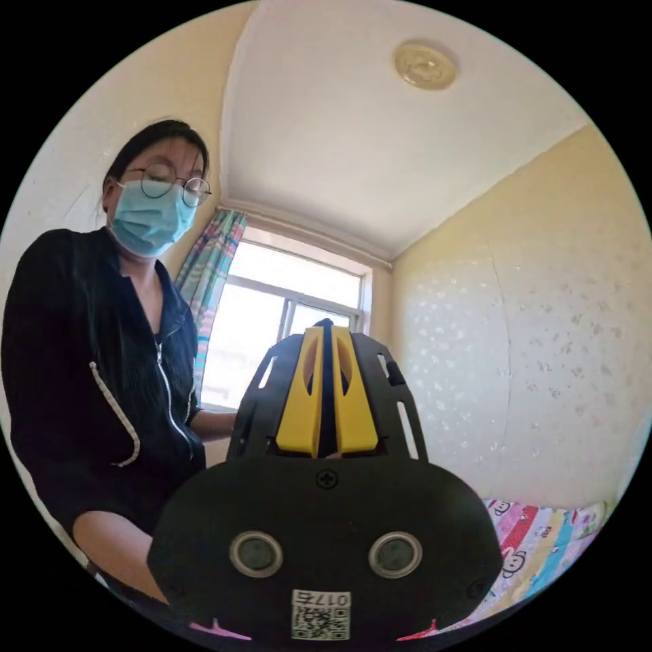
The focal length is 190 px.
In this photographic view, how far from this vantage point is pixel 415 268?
2002mm

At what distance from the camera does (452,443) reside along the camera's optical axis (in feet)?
3.530

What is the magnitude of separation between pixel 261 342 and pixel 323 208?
1.659 metres

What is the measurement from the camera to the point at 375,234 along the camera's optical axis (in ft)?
7.116

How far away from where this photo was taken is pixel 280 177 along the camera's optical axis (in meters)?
1.562

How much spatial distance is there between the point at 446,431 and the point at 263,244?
8.738 feet

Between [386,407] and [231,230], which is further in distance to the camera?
[231,230]

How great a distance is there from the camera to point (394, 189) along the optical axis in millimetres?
1482

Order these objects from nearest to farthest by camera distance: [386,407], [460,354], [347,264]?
[386,407]
[460,354]
[347,264]

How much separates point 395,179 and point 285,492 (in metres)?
2.111

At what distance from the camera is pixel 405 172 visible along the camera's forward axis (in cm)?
127.8

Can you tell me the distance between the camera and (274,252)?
217.5 centimetres

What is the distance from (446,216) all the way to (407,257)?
0.715m

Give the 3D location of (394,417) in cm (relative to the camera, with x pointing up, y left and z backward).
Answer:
(-3.3, -2.7, -6.5)

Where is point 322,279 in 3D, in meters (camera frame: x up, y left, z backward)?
(0.659, 0.025, -2.352)

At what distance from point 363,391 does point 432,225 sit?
7.880 feet

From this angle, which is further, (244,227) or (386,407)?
(244,227)

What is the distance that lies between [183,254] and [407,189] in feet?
7.345

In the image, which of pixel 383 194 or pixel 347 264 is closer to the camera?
pixel 383 194

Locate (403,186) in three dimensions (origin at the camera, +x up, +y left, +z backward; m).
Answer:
(1.403, -0.765, -1.423)

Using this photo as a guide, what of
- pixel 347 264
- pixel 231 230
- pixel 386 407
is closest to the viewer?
pixel 386 407

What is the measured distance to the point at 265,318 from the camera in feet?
6.329

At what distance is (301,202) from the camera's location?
1865mm
